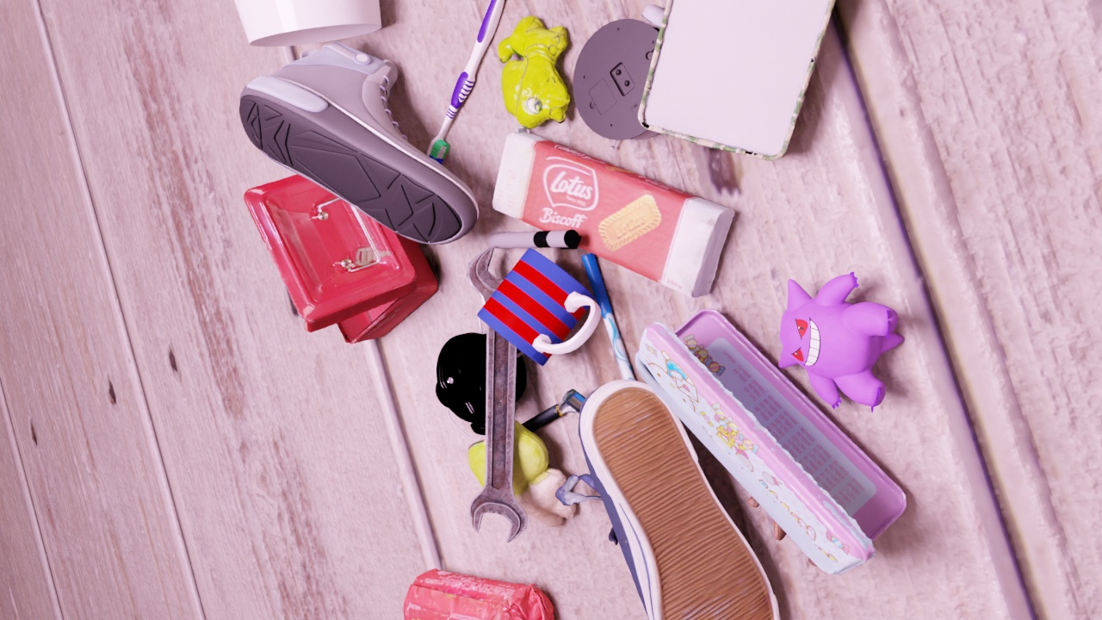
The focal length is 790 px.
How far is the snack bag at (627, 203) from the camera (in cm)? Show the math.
Edge pixels: (498, 172), (720, 256)
True size across the view ≈ 20.5 cm
Size in the image = √((720 − 498)² + (256 − 172)²) = 237 px
Distance = focal length × true size ÷ size in the image = 790 × 20.5 ÷ 237 = 68.3 cm
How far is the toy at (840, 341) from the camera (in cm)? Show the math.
Edge pixels: (836, 277), (836, 407)
True size across the view ≈ 9.4 cm
Size in the image = 407 − 277 = 130 px
Distance = focal length × true size ÷ size in the image = 790 × 9.4 ÷ 130 = 57.1 cm
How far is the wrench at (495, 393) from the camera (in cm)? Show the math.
Edge pixels: (494, 247), (495, 514)
True size across the view ≈ 24.8 cm
Size in the image = √((495 − 494)² + (514 − 247)²) = 267 px
Distance = focal length × true size ÷ size in the image = 790 × 24.8 ÷ 267 = 73.4 cm
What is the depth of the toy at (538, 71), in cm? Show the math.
Edge pixels: (531, 15), (535, 127)
True size across the view ≈ 10.1 cm
Size in the image = √((535 − 531)² + (127 − 15)²) = 112 px
Distance = focal length × true size ÷ size in the image = 790 × 10.1 ÷ 112 = 71.2 cm
